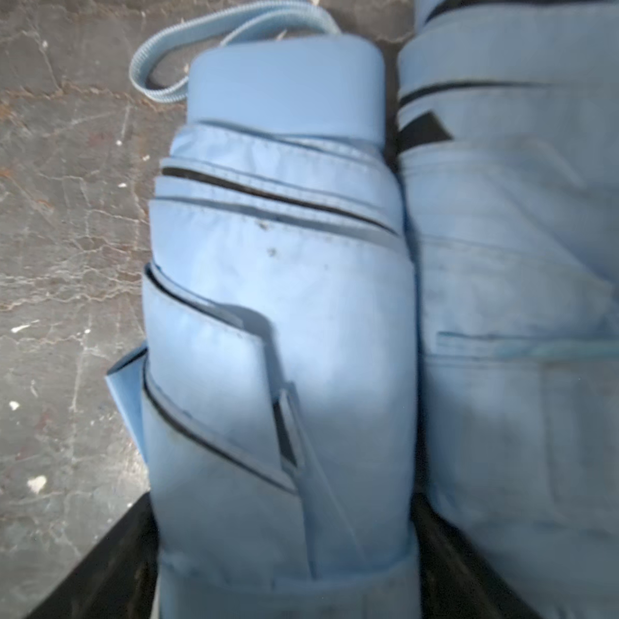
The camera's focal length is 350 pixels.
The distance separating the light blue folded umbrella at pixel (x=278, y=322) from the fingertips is 55 millimetres.
